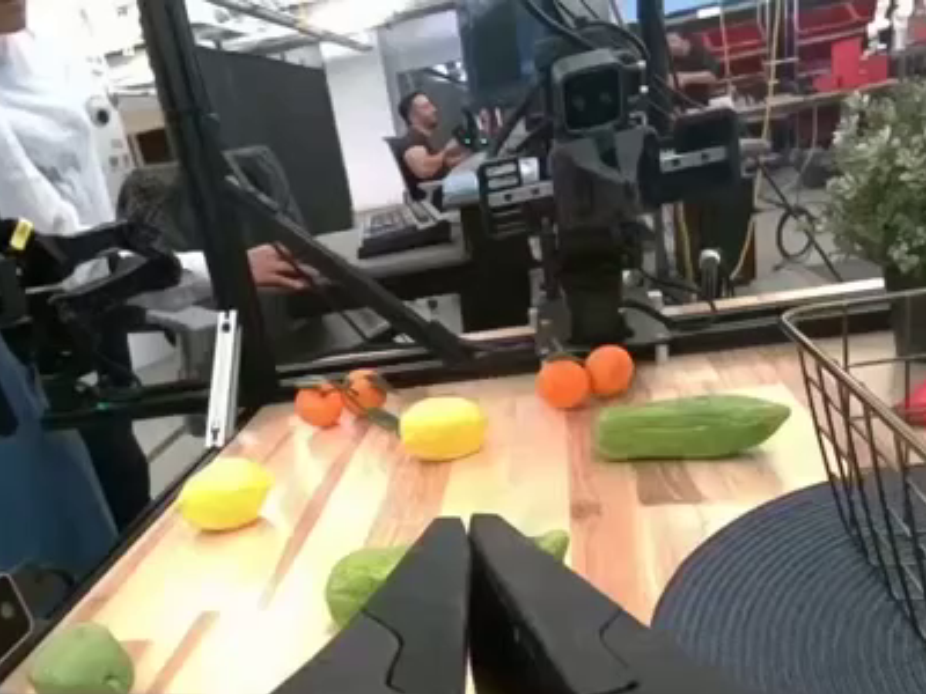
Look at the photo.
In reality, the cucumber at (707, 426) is four centimetres wide.
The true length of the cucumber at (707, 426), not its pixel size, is eleven centimetres.
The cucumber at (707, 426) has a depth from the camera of forty-seven centimetres.
